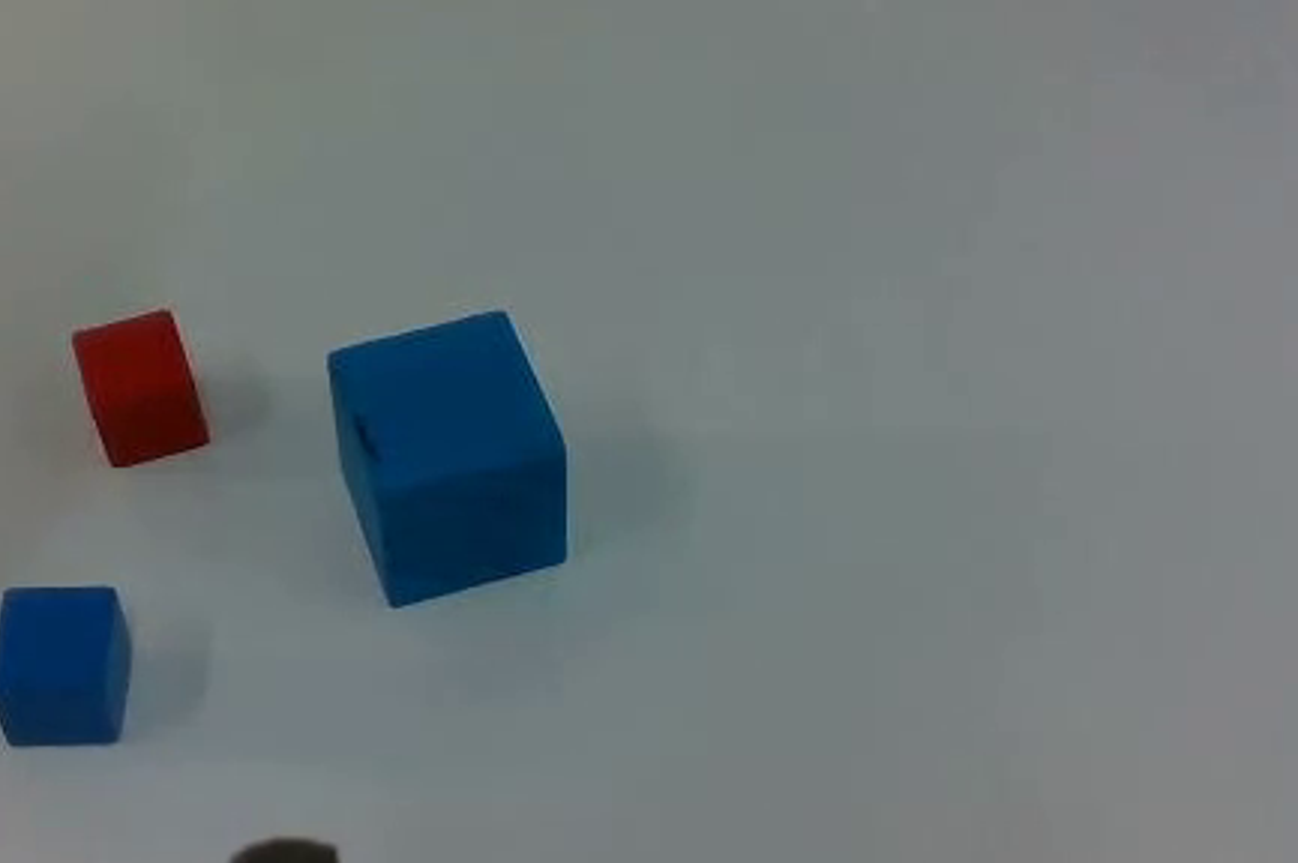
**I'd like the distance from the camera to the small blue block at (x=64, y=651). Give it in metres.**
Its depth is about 0.437m.

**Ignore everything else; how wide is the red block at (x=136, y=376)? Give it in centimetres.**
About 2.8cm.

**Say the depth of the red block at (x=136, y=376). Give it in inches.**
Around 19.5in.

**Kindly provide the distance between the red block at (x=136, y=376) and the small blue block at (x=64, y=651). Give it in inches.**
Just about 3.6in.

